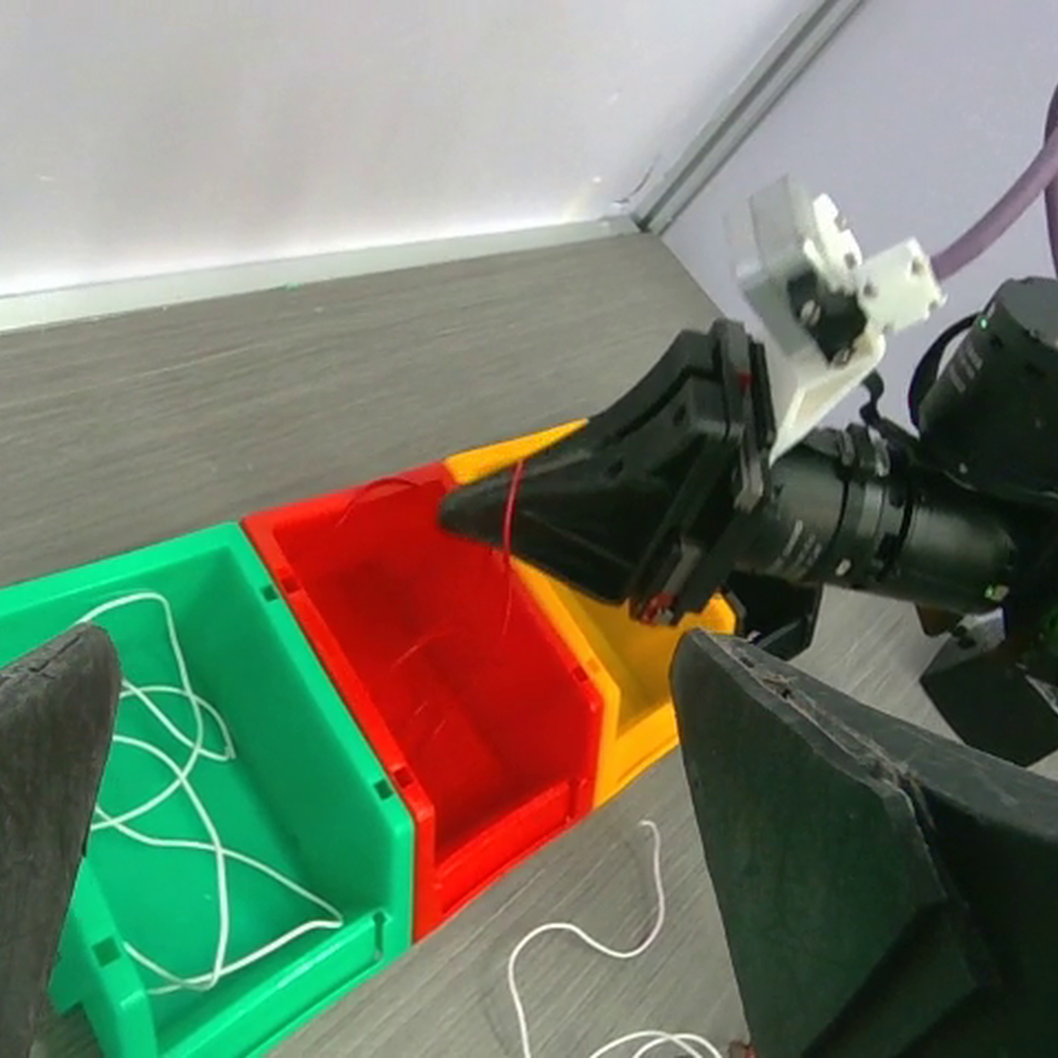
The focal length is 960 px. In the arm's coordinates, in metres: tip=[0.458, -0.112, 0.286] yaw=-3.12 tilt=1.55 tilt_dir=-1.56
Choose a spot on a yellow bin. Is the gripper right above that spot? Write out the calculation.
Yellow bin: pixel (638, 651)
Spot straight below the gripper: (126, 956)
Error right in the image: about 0.269 m
Error up in the image: about 0.214 m
Image right, in the arm's axes = (cos(yaw), sin(yaw)) = (cos(-3.12), sin(-3.12)) = (-1.000, -0.022)
Image up, in the arm's axes = (-sin(yaw), cos(yaw)) = (0.022, -1.000)
Move = error right * image right + error up * image up = 0.269 * (-1.000, -0.022) + 0.214 * (0.022, -1.000) = (-0.264, -0.220) m
Target = tip + move = (0.458, -0.112) + (-0.264, -0.220) = (0.194, -0.332) m
Distance to move = sqrt((-0.264)^2 + (-0.220)^2) = 0.344 m
Lined up (within 0.02 m)? 0.344 >= 0.02, so no
